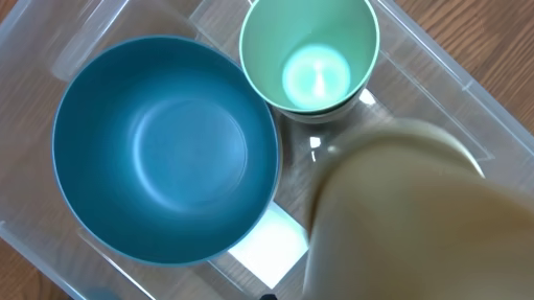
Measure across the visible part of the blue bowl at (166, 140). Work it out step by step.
Real size ~ 16.8 cm
Opposite edges: (95, 59), (233, 244)
Size in pixels = sqrt((233 - 95)**2 + (244 - 59)**2) = 231 px
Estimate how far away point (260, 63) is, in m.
0.220
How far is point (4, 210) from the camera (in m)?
0.227
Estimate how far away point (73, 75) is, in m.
0.240
